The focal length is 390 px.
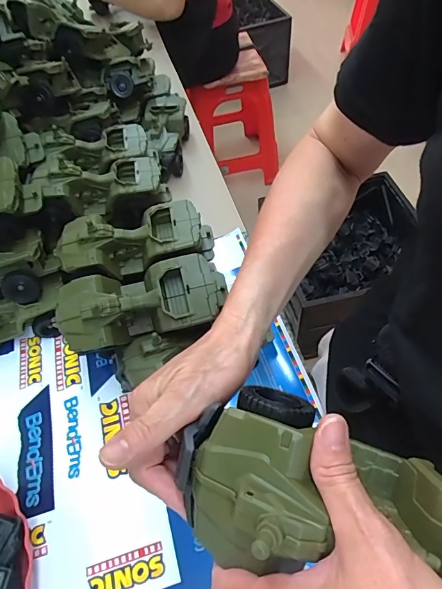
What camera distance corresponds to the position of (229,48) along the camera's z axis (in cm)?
134.6

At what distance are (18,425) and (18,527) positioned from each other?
0.132 m

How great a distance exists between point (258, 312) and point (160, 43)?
1069 millimetres

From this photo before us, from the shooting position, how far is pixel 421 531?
17.4cm

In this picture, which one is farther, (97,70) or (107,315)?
(97,70)

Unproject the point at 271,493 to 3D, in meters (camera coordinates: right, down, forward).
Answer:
(0.024, 0.092, 0.183)

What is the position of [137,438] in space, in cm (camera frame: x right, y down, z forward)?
(-4.5, 7.8, 21.4)

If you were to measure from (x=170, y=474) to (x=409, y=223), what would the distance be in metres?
1.235

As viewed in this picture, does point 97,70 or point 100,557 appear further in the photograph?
point 97,70

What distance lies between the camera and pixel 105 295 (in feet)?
1.396

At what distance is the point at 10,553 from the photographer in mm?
375

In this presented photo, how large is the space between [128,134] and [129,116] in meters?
0.186

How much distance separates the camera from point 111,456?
0.686 ft

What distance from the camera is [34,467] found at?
1.509ft

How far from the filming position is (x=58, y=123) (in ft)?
2.027

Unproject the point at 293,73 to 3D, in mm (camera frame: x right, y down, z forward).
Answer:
(387, -1185, 2118)

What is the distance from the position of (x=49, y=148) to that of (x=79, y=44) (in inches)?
8.91

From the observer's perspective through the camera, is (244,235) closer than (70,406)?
No

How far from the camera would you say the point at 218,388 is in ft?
0.746

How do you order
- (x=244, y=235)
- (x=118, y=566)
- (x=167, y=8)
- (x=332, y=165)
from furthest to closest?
(x=167, y=8) > (x=244, y=235) > (x=118, y=566) > (x=332, y=165)

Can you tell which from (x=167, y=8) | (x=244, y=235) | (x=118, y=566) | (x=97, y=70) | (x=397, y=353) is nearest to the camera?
(x=397, y=353)

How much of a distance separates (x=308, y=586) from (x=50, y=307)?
17.58 inches

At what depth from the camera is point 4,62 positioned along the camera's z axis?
1.777 ft
